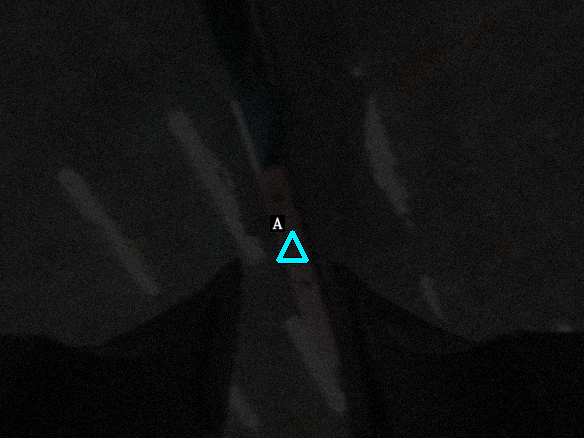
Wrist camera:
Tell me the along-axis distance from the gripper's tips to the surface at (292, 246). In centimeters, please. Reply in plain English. That'd be 1.7 cm.
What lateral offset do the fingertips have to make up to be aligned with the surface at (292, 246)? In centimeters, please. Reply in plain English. That's 0.3 cm to the right.
